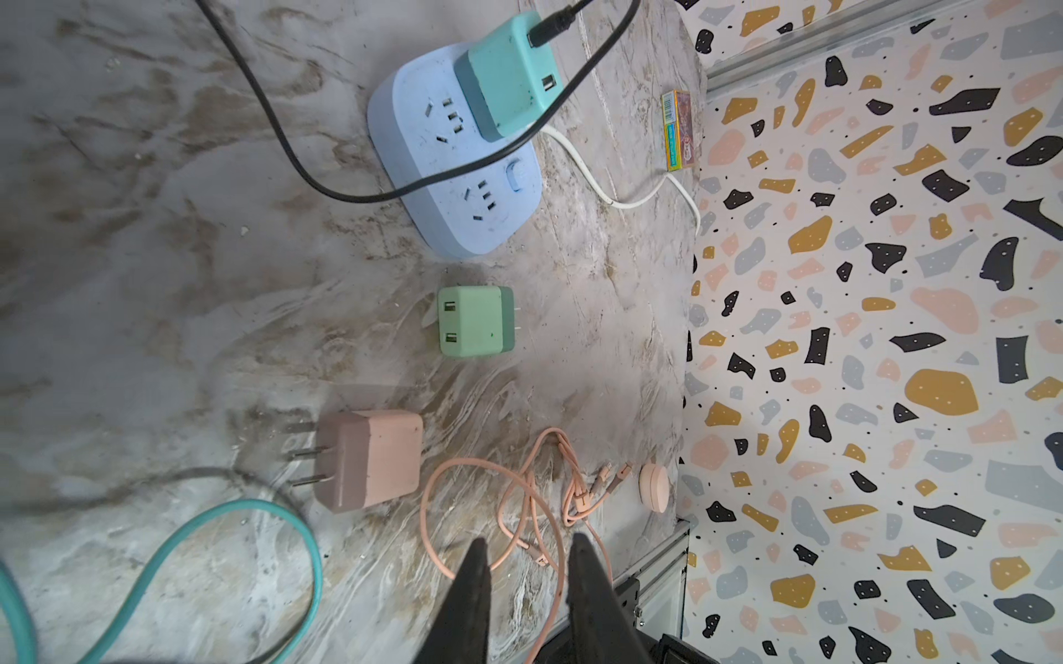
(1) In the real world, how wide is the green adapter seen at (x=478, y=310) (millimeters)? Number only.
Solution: 48
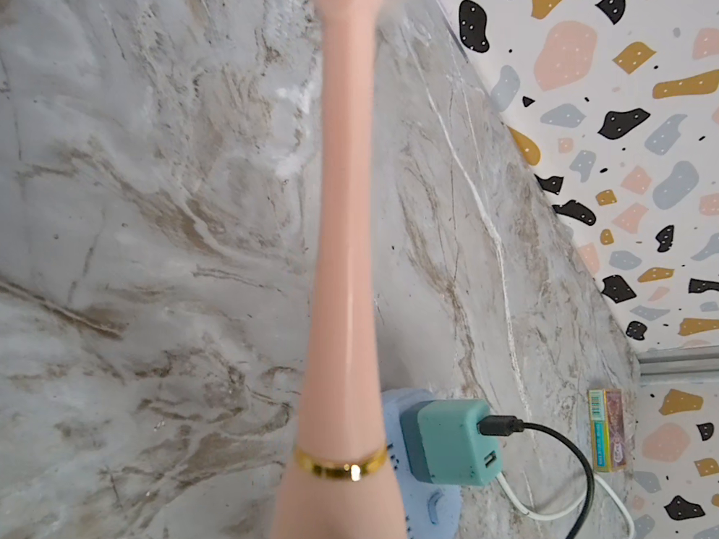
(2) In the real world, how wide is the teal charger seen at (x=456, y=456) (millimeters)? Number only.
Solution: 48
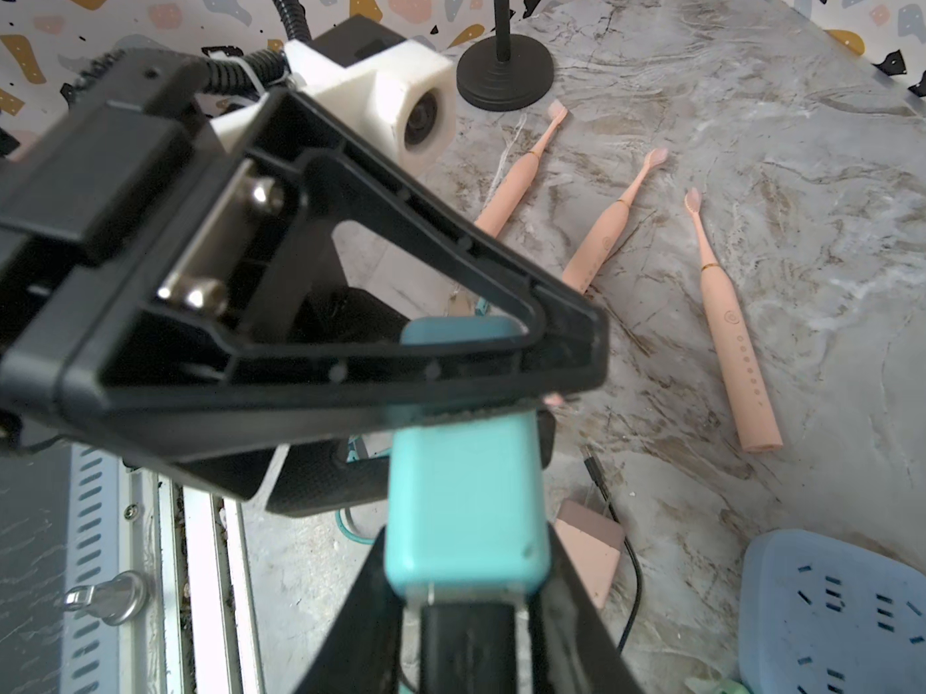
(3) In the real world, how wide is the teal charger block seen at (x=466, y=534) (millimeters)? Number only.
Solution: 24
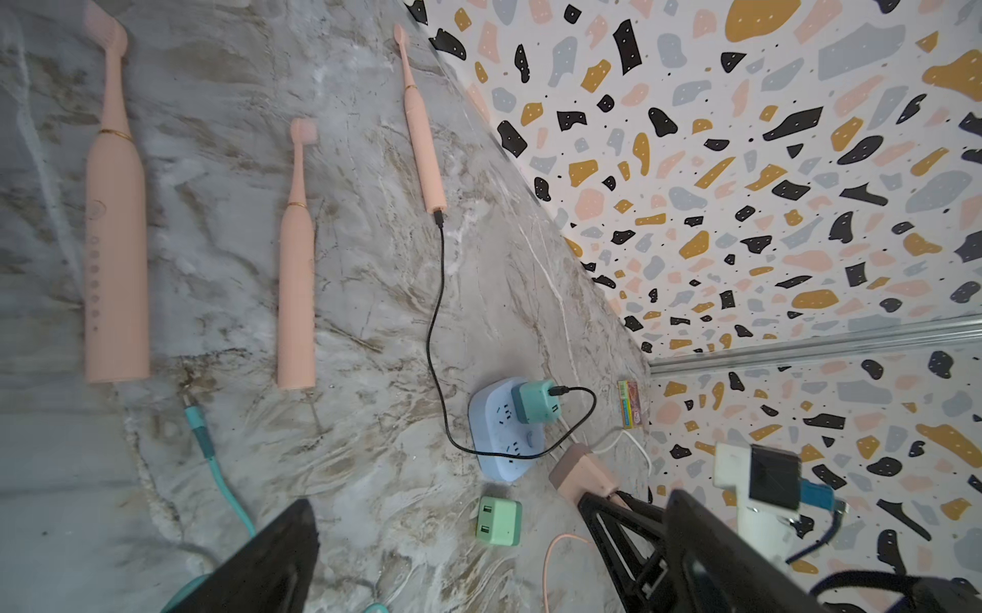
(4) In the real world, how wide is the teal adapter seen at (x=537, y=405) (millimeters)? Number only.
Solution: 49
